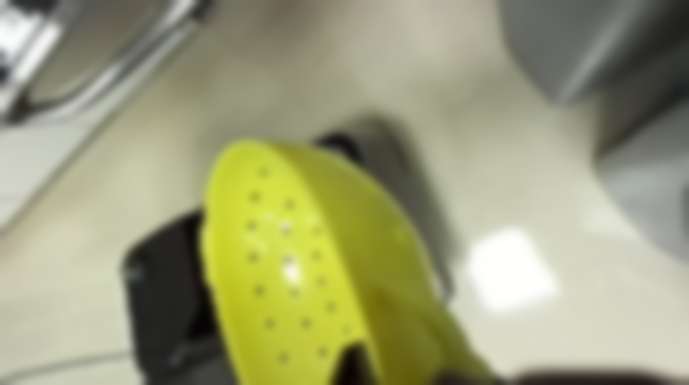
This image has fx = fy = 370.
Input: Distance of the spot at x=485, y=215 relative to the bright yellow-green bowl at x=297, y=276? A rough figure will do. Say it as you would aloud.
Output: Sixty-four centimetres.
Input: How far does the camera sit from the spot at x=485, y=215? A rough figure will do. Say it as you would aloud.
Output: Seventy-seven centimetres.
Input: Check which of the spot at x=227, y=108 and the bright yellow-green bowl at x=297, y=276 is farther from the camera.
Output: The spot at x=227, y=108.
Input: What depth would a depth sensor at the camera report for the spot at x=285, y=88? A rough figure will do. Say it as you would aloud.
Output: Ninety-eight centimetres.
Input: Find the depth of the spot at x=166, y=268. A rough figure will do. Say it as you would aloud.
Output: Seventy-seven centimetres.
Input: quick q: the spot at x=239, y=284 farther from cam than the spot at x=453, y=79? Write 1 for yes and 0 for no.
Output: 0
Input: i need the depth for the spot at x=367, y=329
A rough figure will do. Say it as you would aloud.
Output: Twelve centimetres.
